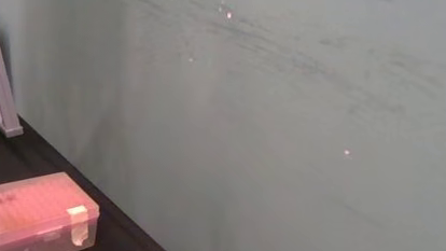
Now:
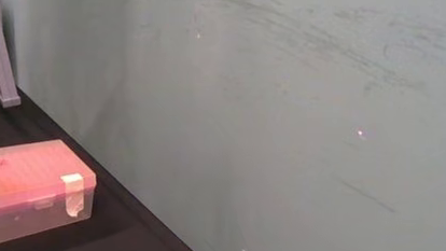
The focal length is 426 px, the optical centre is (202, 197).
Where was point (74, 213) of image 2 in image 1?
[79, 242]
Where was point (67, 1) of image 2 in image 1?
[62, 25]
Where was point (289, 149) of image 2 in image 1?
[280, 167]
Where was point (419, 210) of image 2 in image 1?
[404, 225]
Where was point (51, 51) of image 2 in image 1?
[47, 72]
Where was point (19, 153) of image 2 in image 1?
[27, 187]
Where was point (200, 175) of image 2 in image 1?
[196, 192]
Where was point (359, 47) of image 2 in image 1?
[343, 73]
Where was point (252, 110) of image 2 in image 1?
[244, 130]
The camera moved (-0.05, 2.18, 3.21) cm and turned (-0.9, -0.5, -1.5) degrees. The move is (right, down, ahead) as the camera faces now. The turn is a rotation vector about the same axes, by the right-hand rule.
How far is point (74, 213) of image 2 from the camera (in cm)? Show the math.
Same point in image 1: (79, 242)
Lens distortion: small
Without the rotation = (79, 242) rotated by (0.9, 0.5, 1.5) degrees = (82, 232)
Parallax in y = 232 - 213 = 19 px
Pixels from centre = 232 - 197 = 35 px
Depth = (focal length * move down - pixels from centre * move ahead) / parallax = (426 * 2.18 - 35 * 3.21) / 19 = (928.68 - 112.35) / 19 = 816.33 / 19 = 43.0 cm
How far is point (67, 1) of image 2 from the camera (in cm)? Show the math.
Same point in image 1: (62, 25)
Lens distortion: small
Without the rotation = (62, 25) rotated by (0.9, 0.5, 1.5) degrees = (70, 14)
Parallax in y = 14 - 1 = 13 px
Pixels from centre = 14 - 197 = -183 px
Depth = (focal length * move down - pixels from centre * move ahead) / parallax = (426 * 2.18 - (-183) * 3.21) / 13 = (928.68 - (-587.43)) / 13 = 1516.11 / 13 = 116.6 cm
